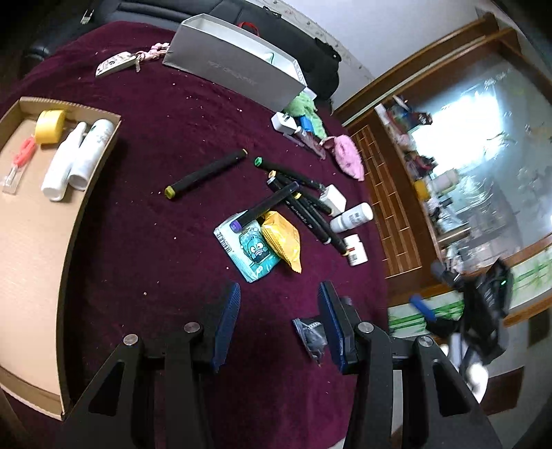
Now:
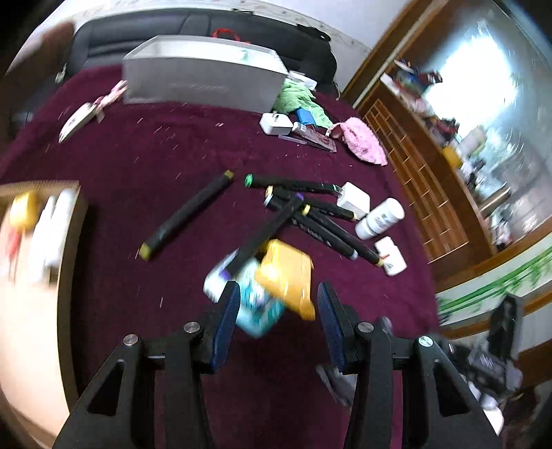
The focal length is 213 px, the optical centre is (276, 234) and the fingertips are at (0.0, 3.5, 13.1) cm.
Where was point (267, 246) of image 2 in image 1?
[267, 214]
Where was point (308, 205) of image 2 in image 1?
[300, 193]
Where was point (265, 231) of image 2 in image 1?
[269, 202]
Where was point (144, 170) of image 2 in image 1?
[173, 127]
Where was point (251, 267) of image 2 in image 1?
[254, 226]
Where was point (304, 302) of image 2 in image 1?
[294, 258]
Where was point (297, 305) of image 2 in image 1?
[289, 258]
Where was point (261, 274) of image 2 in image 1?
[263, 230]
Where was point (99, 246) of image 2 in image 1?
[124, 179]
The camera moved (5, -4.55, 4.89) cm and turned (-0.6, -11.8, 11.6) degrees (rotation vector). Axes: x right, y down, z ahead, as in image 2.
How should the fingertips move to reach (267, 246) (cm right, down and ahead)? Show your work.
In image 1: (267, 214)
Lens distortion: small
Corrected for the turn = (267, 214) rotated by (0.6, 11.8, -11.6) degrees = (307, 209)
Shift in x = 307 − 267 = 40 px
Pixels from centre = 307 − 276 = 31 px
Depth = (focal length × move right − pixels from centre × move ahead) ÷ shift = (213 × 5 − 31 × 4.89) ÷ 40 = (1065 − 151.59) ÷ 40 = 913.41 ÷ 40 = 22.8 cm
Right of the camera = (x − centre x) × depth ÷ focal length = (267 − 276) × 22.8 ÷ 213 = -1.0 cm
Down from the camera = (y − centre y) × depth ÷ focal length = (246 − 234) × 22.8 ÷ 213 = 1.3 cm
From the fingertips = (right, down, depth) − fingertips = (-1.0, 1.3, 22.8) − (0.0, 3.5, 13.1) = (-1.0, -2.2, 9.7) cm
If I closed now, would that point be between the fingertips? no
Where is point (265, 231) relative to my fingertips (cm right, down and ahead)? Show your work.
In image 1: (269, 202)
Lens distortion: small
Corrected for the turn = (269, 202) rotated by (0.6, 11.8, -11.6) degrees = (306, 197)
Shift in x = 306 − 265 = 41 px
Pixels from centre = 306 − 276 = 30 px
Depth = (focal length × move right − pixels from centre × move ahead) ÷ shift = (213 × 5 − 30 × 4.89) ÷ 41 = (1065 − 146.7) ÷ 41 = 918.3 ÷ 41 = 22.4 cm
Right of the camera = (x − centre x) × depth ÷ focal length = (265 − 276) × 22.4 ÷ 213 = -1.2 cm
Down from the camera = (y − centre y) × depth ÷ focal length = (231 − 234) × 22.4 ÷ 213 = -0.3 cm
From the fingertips = (right, down, depth) − fingertips = (-1.2, -0.3, 22.4) − (0.0, 3.5, 13.1) = (-1.2, -3.8, 9.3) cm
If I closed now, would that point be between the fingertips? no
